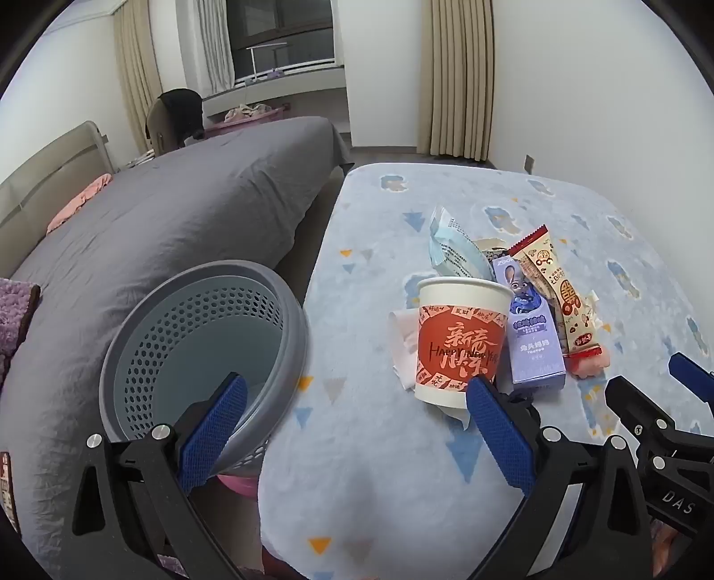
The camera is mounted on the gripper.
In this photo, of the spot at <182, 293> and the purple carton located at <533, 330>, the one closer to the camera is the purple carton located at <533, 330>.
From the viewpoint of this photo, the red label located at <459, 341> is 15.6 centimeters away.
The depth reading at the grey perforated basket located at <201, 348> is 36.9 centimeters.
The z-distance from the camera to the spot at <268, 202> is 66.7 centimeters.
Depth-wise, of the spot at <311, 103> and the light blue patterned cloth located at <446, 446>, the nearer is the light blue patterned cloth located at <446, 446>.
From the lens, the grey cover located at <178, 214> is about 44.9 centimeters away.
